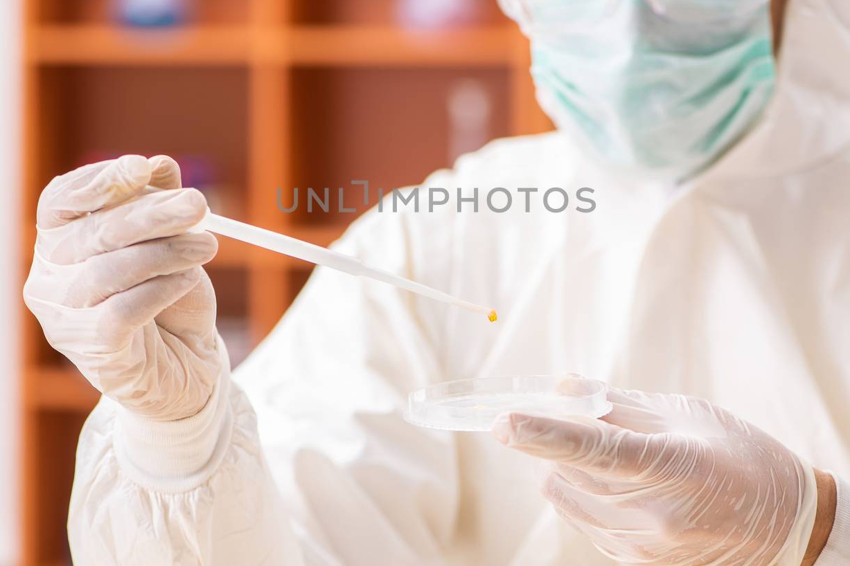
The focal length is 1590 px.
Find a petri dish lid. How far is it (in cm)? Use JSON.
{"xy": [505, 398], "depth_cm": 69.4}
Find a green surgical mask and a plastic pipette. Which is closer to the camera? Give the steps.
Green surgical mask: at (654, 70), depth ≈ 85.1 cm
Plastic pipette: at (328, 257), depth ≈ 64.4 cm
Depths: 64.4 < 85.1
Closer: plastic pipette
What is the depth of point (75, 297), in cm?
62.9
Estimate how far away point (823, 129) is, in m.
0.88
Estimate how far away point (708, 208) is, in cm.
88.0
